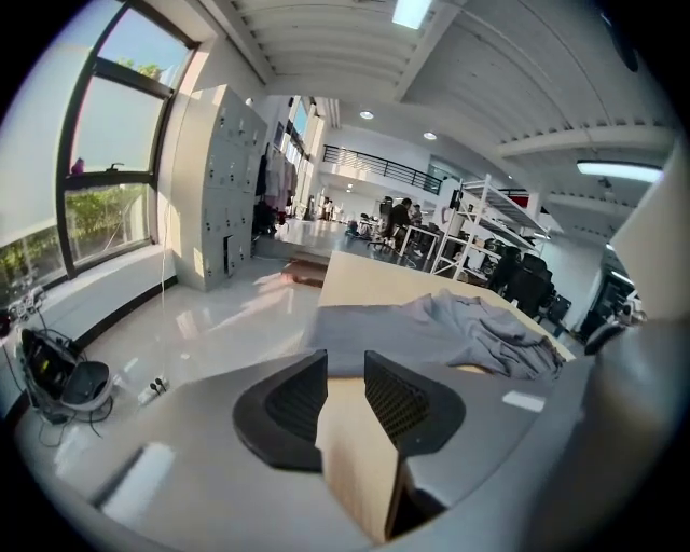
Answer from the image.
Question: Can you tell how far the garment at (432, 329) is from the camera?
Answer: It's roughly 28.8 cm from the lens.

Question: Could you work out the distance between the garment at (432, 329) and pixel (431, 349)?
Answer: It comes to 6.5 cm.

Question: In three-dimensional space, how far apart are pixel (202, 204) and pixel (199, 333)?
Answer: About 99.1 cm, straight-line.

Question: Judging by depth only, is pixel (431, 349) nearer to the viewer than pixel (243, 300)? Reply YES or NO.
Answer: YES.

